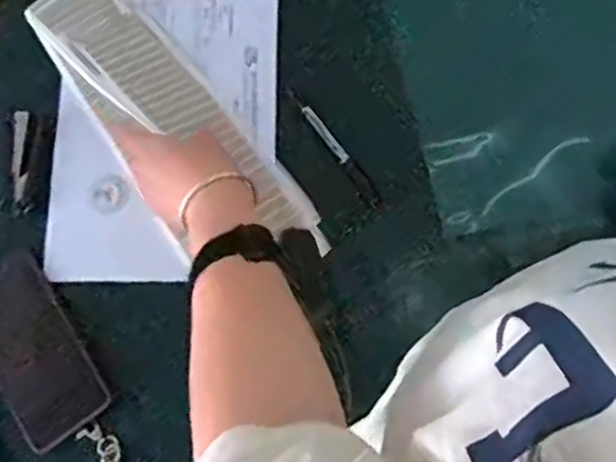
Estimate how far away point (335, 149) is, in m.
0.663
